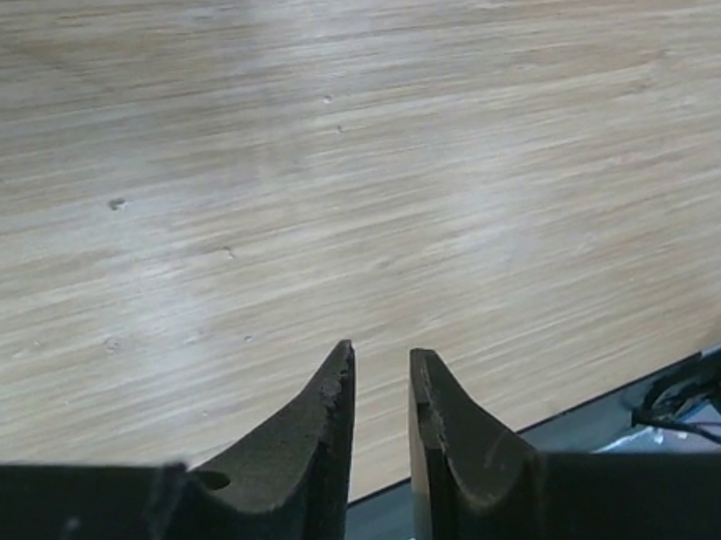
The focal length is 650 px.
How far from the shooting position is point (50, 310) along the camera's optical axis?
177mm

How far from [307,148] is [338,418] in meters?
0.09

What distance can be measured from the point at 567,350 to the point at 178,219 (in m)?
0.26

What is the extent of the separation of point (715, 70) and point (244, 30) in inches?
6.93

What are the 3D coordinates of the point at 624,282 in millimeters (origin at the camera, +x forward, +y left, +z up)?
(329, -136, -6)

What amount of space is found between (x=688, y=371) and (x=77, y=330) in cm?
46.2

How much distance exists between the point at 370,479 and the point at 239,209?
0.24 meters

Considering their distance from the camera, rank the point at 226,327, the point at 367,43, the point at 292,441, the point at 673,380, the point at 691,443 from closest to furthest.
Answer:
the point at 292,441 < the point at 367,43 < the point at 226,327 < the point at 673,380 < the point at 691,443

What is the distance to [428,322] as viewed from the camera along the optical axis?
270 mm

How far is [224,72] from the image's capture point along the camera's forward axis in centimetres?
14.7

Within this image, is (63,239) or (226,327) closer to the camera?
(63,239)

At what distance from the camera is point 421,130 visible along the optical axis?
18.6 centimetres

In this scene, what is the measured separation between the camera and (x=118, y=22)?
129 millimetres

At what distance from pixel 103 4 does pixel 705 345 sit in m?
0.49

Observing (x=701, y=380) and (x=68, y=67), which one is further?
(x=701, y=380)

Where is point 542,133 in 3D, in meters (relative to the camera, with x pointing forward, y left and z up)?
(0.210, -0.060, 0.045)

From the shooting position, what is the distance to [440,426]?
9.2cm

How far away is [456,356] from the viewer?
1.004ft

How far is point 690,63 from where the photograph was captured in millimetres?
217

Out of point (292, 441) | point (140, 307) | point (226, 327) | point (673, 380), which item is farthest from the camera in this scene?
point (673, 380)

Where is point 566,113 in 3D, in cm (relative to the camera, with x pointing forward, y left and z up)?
(20.8, -6.7, 5.1)

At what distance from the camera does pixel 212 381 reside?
0.766ft
